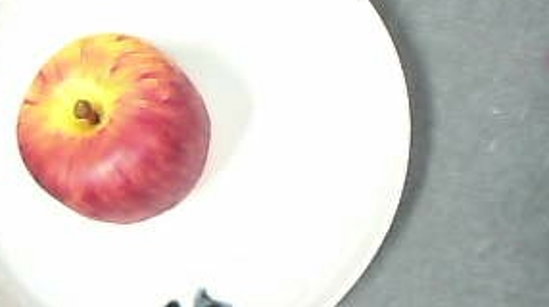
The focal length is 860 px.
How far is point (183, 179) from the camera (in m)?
0.33
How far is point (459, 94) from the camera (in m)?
0.36
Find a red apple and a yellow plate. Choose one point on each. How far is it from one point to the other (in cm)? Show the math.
Red apple: at (114, 127), depth ≈ 31.2 cm
Yellow plate: at (302, 98), depth ≈ 37.2 cm
Gap across the image ≈ 7.6 cm
Depth gap = 37.2 - 31.2 = 6.0 cm
Distance = sqrt(gap across the image^2 + depth gap^2) = sqrt(7.6^2 + 6.0^2) = 9.7 cm
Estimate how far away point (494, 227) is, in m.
0.35
